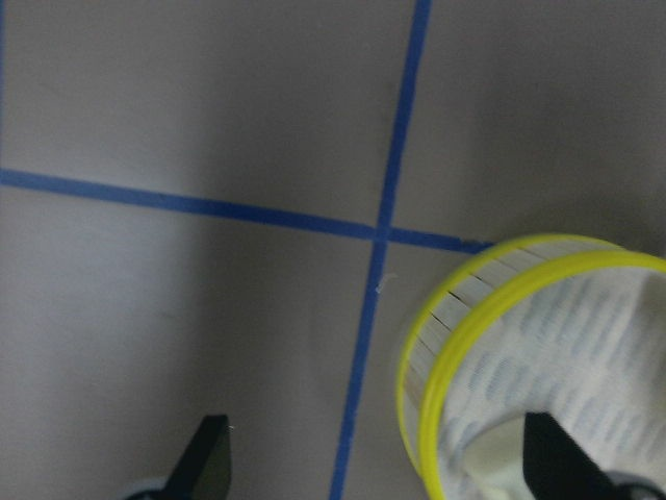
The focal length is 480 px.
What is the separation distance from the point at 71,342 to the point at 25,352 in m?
0.029

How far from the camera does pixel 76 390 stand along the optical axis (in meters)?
0.316

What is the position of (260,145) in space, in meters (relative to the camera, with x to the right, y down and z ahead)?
(-0.048, -0.065, 0.300)

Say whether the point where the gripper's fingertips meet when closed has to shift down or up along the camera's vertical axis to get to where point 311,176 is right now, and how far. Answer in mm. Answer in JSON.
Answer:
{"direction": "up", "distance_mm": 105}

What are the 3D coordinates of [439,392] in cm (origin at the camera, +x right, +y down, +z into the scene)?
(5.8, 8.1, 27.3)

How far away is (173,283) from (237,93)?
0.127m

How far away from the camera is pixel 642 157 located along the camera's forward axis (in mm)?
331

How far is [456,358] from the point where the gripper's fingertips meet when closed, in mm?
123

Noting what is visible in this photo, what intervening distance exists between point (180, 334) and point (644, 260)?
0.291 metres

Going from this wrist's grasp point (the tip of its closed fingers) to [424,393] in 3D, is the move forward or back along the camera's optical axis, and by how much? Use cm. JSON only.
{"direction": "forward", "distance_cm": 12.3}

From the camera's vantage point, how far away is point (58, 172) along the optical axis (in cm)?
28.8

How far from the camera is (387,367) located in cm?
33.9

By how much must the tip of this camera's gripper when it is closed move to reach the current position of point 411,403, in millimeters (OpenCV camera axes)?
(35, 40, 146)

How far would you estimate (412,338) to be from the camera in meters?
0.323

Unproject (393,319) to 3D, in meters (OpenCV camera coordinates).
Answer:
(0.039, 0.048, 0.332)

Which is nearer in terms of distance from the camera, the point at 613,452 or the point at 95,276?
the point at 95,276

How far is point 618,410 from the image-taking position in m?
0.320

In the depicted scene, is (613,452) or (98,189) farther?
(613,452)

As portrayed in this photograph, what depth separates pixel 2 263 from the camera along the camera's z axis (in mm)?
295

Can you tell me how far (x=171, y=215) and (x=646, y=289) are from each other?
0.990 ft

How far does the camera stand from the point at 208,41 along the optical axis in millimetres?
284

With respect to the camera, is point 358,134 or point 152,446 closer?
point 358,134

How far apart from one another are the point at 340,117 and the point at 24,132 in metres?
0.188

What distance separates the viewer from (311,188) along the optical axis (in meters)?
0.308
